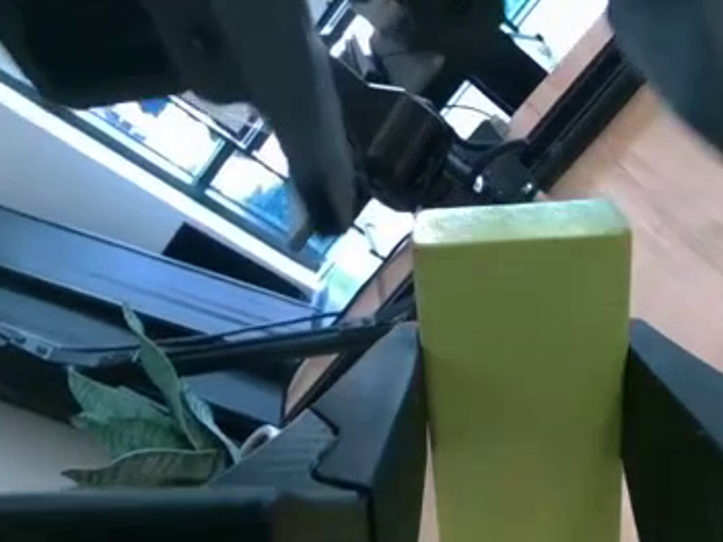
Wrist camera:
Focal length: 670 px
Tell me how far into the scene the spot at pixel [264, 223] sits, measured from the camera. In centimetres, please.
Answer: 371.5 centimetres
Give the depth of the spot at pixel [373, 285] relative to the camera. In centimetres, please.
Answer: 81.5 centimetres
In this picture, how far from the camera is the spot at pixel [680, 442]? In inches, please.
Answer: 2.8 inches
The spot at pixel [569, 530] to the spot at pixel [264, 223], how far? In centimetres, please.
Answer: 366.7 centimetres
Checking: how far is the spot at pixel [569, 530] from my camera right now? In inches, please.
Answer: 4.0 inches
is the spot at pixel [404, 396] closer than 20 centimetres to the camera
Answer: yes
